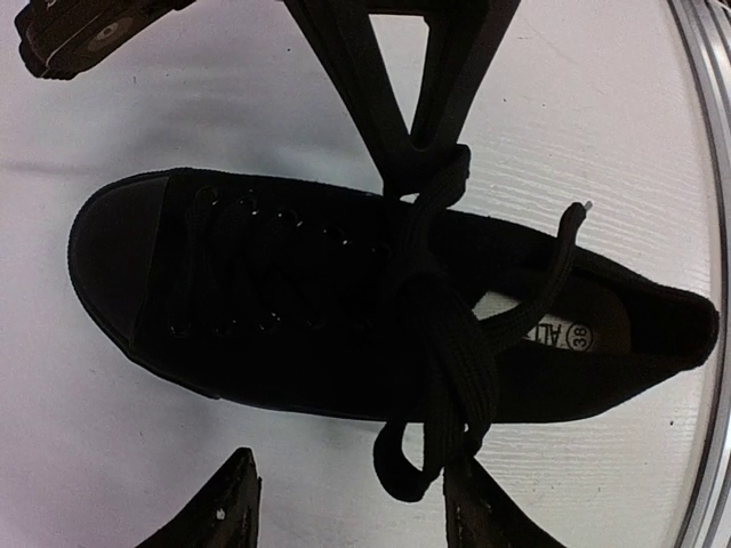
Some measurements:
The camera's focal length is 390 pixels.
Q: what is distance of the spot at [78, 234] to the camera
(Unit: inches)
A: about 5 in
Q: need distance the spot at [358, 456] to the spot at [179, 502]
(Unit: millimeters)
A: about 90 mm
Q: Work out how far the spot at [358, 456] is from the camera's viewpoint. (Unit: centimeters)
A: about 15 cm
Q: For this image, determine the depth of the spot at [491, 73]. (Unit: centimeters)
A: about 19 cm
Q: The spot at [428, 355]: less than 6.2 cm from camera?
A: no
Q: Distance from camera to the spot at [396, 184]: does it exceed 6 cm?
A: yes
